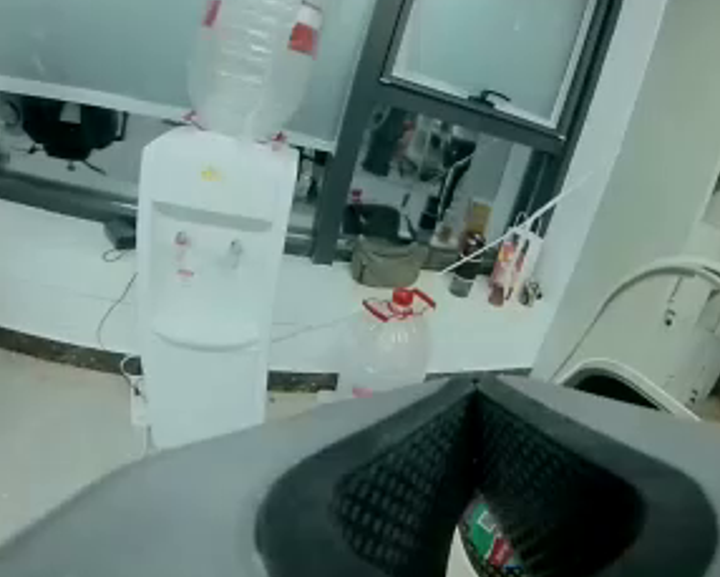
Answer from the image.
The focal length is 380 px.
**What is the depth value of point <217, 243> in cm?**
84.2 cm

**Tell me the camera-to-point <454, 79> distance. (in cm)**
126.4 cm

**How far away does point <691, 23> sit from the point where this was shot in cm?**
76.3 cm

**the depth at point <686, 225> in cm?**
89.1 cm

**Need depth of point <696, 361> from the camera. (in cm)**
125.1 cm

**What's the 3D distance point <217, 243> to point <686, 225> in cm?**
131.7 cm

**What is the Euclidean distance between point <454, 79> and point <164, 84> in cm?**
104.7 cm

